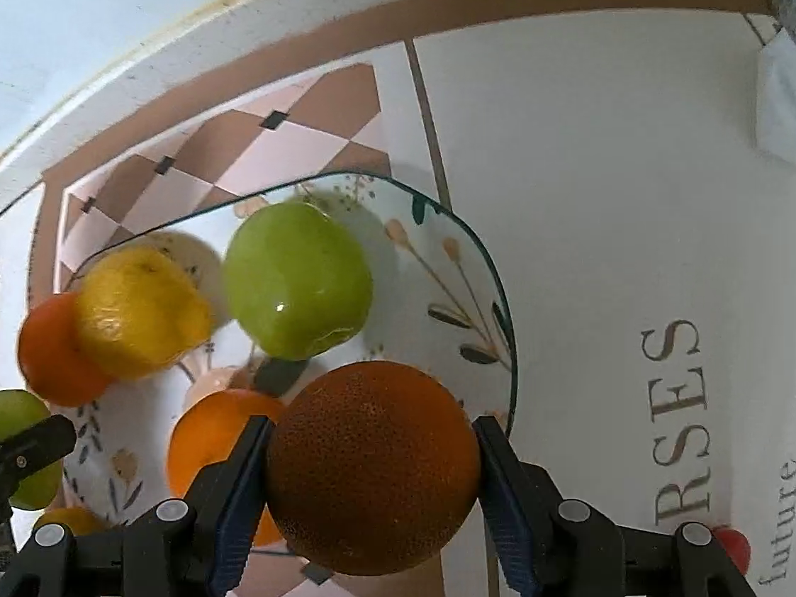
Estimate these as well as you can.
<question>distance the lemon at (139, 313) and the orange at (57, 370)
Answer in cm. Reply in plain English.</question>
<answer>7.4cm</answer>
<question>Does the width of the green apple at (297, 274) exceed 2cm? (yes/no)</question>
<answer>Yes.</answer>
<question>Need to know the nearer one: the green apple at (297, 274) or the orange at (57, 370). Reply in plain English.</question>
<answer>The green apple is closer.</answer>
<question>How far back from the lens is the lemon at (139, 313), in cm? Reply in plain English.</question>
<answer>Close to 16.7cm.</answer>
